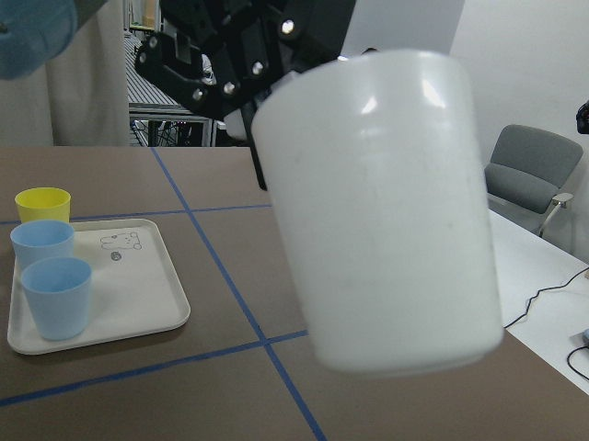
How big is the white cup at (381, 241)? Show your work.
Physical size ≈ 14.2 cm
Edge pixels: (353, 59), (403, 374)
Size in the image = √((403 - 353)² + (374 - 59)²) = 319 px
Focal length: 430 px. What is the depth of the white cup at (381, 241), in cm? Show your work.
Depth = focal length · physical size / size in the image = 430 · 14.2 / 319 = 19.1 cm
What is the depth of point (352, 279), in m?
0.19
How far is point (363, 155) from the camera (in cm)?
18.4
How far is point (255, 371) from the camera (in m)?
0.54
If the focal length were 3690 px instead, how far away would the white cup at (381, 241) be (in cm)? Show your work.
Depth = focal length · physical size / size in the image = 3690 · 14.2 / 319 = 164.3 cm
